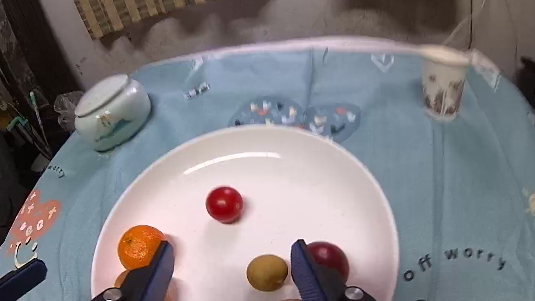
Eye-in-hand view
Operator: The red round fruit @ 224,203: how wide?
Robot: 0.032m
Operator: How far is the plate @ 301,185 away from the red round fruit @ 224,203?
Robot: 0.071m
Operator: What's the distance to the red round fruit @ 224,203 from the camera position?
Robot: 0.208m
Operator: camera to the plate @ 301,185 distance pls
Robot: 0.221m
